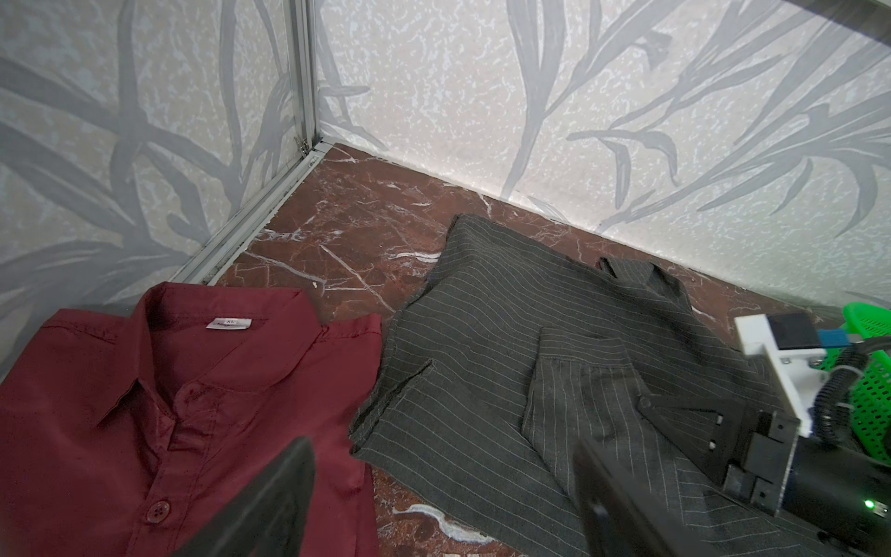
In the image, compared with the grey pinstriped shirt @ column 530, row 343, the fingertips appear lower.
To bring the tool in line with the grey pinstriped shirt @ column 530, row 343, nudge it right.
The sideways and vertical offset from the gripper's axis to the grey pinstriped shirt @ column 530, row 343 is 11.7 cm right and 16.8 cm down.
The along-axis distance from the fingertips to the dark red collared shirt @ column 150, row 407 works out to 11.2 cm.
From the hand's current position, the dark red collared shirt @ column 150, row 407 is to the left.
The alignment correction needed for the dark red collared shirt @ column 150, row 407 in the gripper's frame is 22.2 cm left and 10.1 cm down.
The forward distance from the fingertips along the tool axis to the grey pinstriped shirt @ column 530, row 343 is 26.8 cm.
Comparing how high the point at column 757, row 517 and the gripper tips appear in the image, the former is lower.
